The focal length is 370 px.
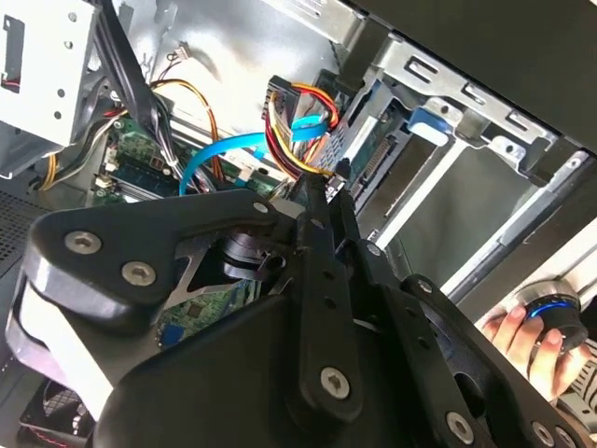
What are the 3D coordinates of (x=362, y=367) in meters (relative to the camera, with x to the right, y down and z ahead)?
(0.014, 0.031, 0.078)

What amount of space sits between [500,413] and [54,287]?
9.6cm

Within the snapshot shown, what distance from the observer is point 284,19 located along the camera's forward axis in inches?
10.80

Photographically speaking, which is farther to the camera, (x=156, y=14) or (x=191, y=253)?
(x=156, y=14)

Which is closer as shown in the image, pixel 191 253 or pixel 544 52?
pixel 191 253

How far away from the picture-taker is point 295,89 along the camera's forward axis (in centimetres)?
17.2

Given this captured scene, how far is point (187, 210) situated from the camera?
3.70 inches

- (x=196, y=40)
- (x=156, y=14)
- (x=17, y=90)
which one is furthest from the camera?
(x=196, y=40)

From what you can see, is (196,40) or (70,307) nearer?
(70,307)

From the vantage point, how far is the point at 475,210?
0.746ft

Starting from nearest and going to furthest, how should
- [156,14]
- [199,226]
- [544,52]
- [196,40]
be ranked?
[199,226]
[544,52]
[156,14]
[196,40]

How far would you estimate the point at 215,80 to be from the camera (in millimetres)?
298

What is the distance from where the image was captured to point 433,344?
0.279ft

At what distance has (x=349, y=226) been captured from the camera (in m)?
0.136

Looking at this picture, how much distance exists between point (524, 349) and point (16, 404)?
1.573 feet

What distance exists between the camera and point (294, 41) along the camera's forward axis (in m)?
0.282

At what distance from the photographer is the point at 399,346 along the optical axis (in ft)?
0.266

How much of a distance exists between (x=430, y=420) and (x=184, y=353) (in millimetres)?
44

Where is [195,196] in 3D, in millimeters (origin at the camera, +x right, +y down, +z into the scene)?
(-28, -7, 101)

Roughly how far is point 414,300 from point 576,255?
39.3 centimetres

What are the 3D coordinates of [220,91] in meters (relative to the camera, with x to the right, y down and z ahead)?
(-0.062, -0.107, 0.302)

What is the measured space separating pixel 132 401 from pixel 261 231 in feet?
0.208

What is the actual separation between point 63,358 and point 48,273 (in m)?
0.016
